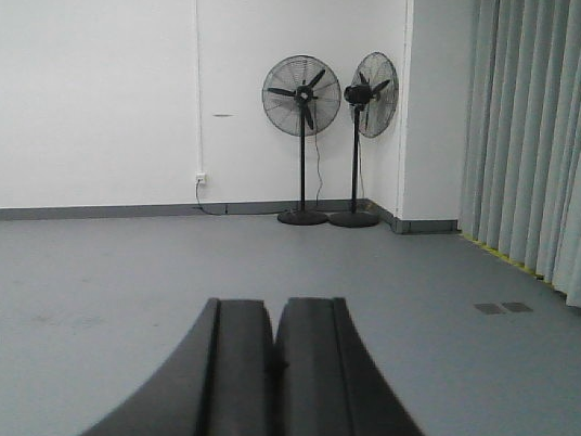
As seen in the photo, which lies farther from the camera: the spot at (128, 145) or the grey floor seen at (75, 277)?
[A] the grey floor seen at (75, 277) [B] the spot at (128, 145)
B
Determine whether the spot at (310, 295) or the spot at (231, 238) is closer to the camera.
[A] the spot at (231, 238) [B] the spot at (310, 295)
B
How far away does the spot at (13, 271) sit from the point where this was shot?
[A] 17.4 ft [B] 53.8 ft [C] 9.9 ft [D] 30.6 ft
C
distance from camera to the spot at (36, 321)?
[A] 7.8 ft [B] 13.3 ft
A
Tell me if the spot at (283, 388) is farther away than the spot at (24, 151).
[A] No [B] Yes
A
